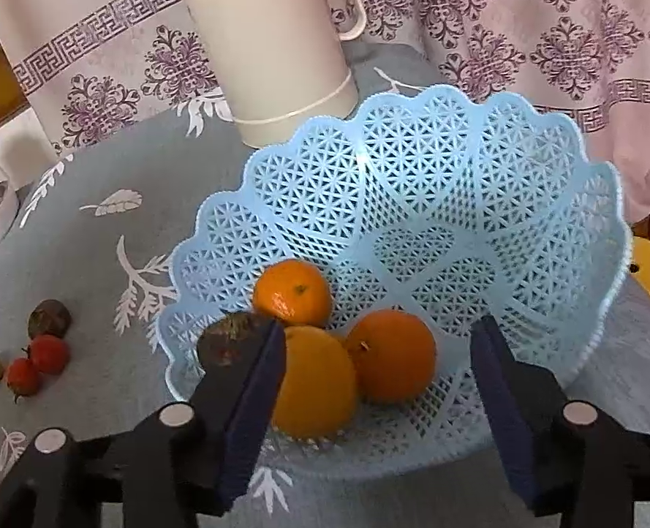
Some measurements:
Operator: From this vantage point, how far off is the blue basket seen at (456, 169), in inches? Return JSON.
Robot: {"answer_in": 9.7}
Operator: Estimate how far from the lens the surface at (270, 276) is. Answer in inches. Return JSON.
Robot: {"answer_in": 8.7}
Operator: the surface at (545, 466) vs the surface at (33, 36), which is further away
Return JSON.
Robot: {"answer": "surface at (33, 36)"}
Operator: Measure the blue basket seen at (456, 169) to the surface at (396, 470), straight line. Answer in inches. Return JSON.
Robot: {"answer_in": 7.0}
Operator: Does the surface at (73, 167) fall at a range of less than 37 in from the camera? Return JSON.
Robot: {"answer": true}
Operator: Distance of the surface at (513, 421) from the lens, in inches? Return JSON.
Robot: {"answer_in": 3.2}
